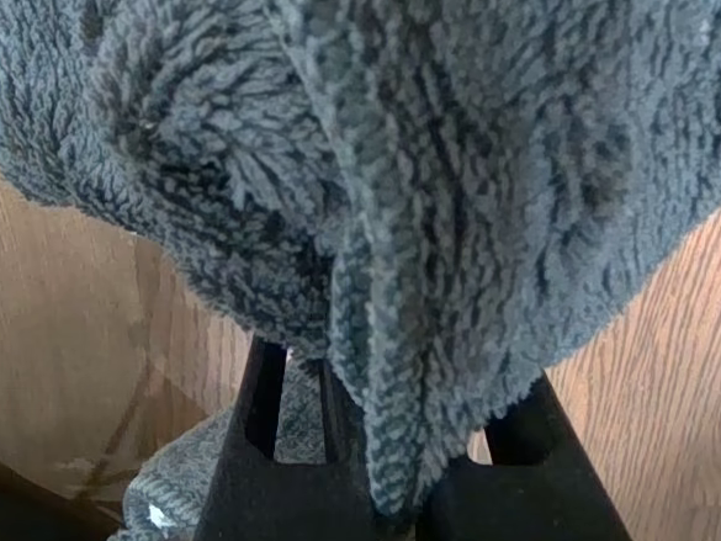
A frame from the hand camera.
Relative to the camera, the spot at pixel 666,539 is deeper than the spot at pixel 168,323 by 0.11 meters.
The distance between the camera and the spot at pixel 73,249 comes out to 0.47 meters.
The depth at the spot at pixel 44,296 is 0.48 meters.
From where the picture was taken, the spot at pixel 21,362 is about 0.50 meters away.
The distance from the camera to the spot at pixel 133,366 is 0.50 meters.
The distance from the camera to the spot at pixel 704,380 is 0.53 meters.
